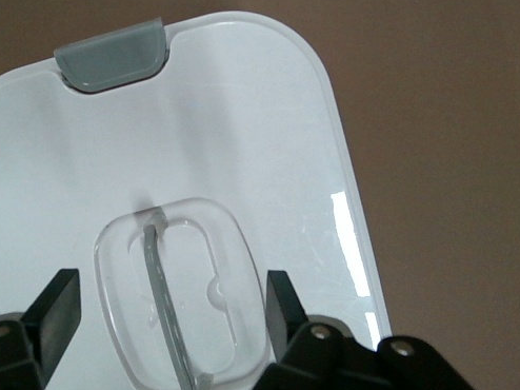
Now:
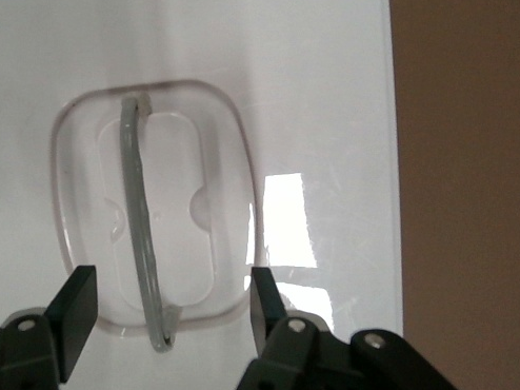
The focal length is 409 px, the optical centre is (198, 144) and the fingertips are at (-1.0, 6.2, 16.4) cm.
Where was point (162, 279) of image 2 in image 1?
[193, 353]
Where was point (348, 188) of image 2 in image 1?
[330, 264]
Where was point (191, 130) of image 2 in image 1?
[199, 234]
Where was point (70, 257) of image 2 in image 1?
[119, 344]
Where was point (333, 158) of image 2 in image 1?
[314, 242]
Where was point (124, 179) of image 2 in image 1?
[149, 275]
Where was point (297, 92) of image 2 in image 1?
[278, 196]
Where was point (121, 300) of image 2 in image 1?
[163, 374]
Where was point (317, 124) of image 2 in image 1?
[297, 218]
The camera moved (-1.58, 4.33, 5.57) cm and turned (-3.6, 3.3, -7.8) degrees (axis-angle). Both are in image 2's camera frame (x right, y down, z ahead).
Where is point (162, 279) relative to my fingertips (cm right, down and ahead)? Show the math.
In image 1: (193, 353)
Lens distortion: small
With the camera's turn undone = (193, 353) rotated by (3.6, -3.3, 7.8) degrees = (144, 318)
Shift in y = 318 - 279 = 39 px
Pixels from centre = 318 - 144 = 174 px
Depth = (focal length * move down - pixels from centre * move ahead) / shift = (409 * 4.33 - 174 * 5.57) / 39 = (1770.97 - 969.18) / 39 = 801.79 / 39 = 20.6 cm
Right of the camera = (x - centre x) * depth / focal length = (162 - 198) * 20.6 / 409 = -1.8 cm
Down from the camera = (y - centre y) * depth / focal length = (279 - 144) * 20.6 / 409 = 6.8 cm
From the fingertips = (right, down, depth) - fingertips = (-1.8, 6.8, 20.6) - (-1.0, 6.2, 16.4) = (-0.8, 0.6, 4.2) cm
Between the fingers? no
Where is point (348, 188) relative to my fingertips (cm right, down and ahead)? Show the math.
In image 1: (330, 264)
Lens distortion: small
With the camera's turn undone = (330, 264) rotated by (3.6, -3.3, 7.8) degrees = (287, 250)
Shift in y = 250 - 188 = 62 px
Pixels from centre = 250 - 144 = 106 px
Depth = (focal length * move down - pixels from centre * move ahead) / shift = (409 * 4.33 - 106 * 5.57) / 62 = (1770.97 - 590.42) / 62 = 1180.55 / 62 = 19.0 cm
Right of the camera = (x - centre x) * depth / focal length = (348 - 198) * 19.0 / 409 = 7.0 cm
Down from the camera = (y - centre y) * depth / focal length = (188 - 144) * 19.0 / 409 = 2.0 cm
From the fingertips = (right, down, depth) - fingertips = (7.0, 2.0, 19.0) - (-1.0, 6.2, 16.4) = (8.0, -4.2, 2.6) cm
Between the fingers? no
